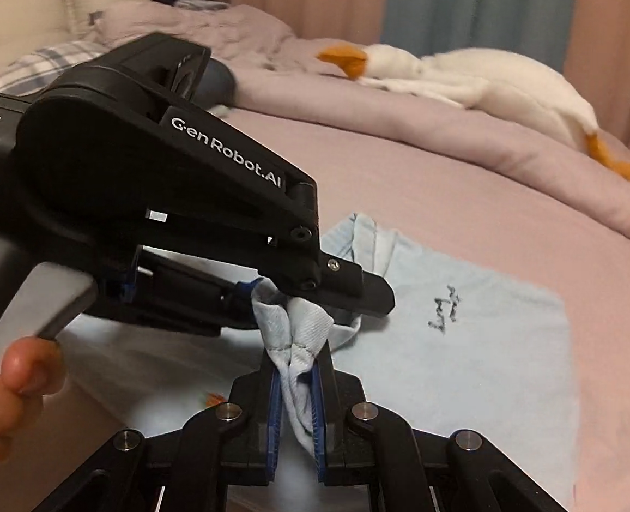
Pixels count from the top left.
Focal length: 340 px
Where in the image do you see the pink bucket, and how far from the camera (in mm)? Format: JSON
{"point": null, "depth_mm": null}

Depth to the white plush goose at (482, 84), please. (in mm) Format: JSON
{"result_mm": 571}

